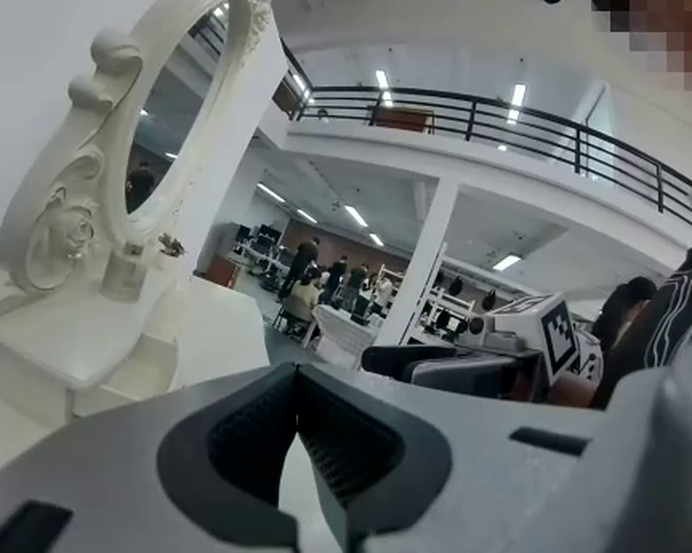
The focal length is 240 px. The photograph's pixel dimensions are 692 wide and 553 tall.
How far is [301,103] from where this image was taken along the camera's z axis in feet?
10.75

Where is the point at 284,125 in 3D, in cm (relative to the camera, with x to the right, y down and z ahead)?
(-82.9, -221.5, 304.9)

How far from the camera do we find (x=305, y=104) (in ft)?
10.77

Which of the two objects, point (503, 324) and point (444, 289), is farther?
point (444, 289)

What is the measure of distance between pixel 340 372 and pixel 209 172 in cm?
91.7

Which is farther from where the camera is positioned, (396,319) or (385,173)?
(385,173)

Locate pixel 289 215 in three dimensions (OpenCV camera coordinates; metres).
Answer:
(-1.174, -1.285, 4.869)

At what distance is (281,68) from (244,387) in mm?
1535

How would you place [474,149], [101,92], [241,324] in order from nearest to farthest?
[101,92] < [241,324] < [474,149]

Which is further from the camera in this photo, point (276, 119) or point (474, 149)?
point (276, 119)

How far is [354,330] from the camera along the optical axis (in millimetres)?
3045

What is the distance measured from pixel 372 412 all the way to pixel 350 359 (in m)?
3.12

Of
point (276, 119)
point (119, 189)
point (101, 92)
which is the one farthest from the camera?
point (276, 119)

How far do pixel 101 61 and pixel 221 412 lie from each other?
340 millimetres

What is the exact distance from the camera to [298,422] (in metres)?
0.11

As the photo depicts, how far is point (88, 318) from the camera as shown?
7.76 inches

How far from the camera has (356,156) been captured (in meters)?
2.87

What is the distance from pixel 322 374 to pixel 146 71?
36.3cm

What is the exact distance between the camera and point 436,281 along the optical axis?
3.05 meters

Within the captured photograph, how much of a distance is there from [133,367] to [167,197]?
1.621 ft

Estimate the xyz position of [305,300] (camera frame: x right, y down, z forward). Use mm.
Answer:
(-538, 329, 3218)

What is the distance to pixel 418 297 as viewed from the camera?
8.227 ft

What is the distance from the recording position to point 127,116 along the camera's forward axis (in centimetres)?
17.7
